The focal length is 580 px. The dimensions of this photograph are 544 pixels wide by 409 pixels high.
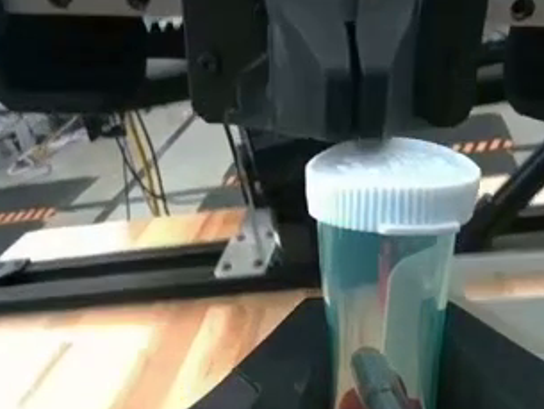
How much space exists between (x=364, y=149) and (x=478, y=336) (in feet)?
0.11

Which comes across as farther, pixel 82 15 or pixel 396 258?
pixel 82 15

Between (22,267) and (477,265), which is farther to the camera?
(22,267)

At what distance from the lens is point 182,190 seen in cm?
288.7

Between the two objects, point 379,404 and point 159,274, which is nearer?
point 379,404

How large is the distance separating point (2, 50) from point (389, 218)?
12.9 cm

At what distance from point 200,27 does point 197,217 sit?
21.92 inches

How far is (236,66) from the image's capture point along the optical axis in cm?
14.3

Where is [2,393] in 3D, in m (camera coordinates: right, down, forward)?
(-0.218, 0.154, 0.486)

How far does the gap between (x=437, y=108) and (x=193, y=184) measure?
2.80 m

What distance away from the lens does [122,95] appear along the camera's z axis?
173mm

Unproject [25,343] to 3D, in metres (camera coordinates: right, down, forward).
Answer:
(-0.222, 0.127, 0.544)

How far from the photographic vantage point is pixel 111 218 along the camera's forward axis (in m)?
2.90

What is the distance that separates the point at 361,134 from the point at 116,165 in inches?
143.39

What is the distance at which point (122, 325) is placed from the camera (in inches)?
20.97

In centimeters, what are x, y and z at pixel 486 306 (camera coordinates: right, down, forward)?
(14.0, 6.6, 36.3)

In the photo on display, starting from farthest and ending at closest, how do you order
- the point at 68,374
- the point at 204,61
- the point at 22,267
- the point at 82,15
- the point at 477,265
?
the point at 22,267
the point at 68,374
the point at 477,265
the point at 82,15
the point at 204,61

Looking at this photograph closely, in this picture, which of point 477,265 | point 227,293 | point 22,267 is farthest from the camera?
point 22,267

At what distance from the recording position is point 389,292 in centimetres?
8.3

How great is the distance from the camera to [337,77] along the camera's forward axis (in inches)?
3.33

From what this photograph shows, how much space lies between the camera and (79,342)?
1.725 feet

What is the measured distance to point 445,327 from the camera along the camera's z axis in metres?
0.09

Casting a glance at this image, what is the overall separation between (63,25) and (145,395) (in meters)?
0.34
